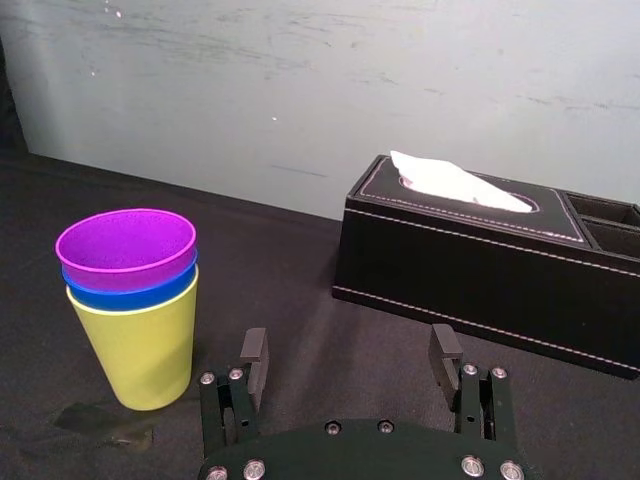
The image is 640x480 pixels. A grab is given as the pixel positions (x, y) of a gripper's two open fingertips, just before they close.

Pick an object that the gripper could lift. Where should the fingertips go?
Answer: [[43, 300], [216, 270]]

